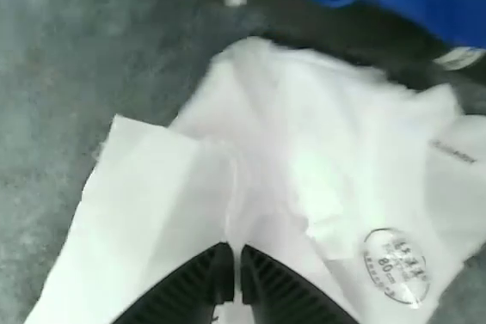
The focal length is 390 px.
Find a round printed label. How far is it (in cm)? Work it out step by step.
Pixel: (395, 264)
Edges: (367, 235), (425, 297)
Apparent span = √((425 - 367)² + (297 - 235)²) = 85 px
Real span ≈ 3.4 cm
Distance from the camera = focal length × real span / apparent span = 390 × 3.4 / 85 = 15.6 cm
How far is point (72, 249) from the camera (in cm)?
16.1
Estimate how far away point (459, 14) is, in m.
0.11
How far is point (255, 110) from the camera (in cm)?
14.0
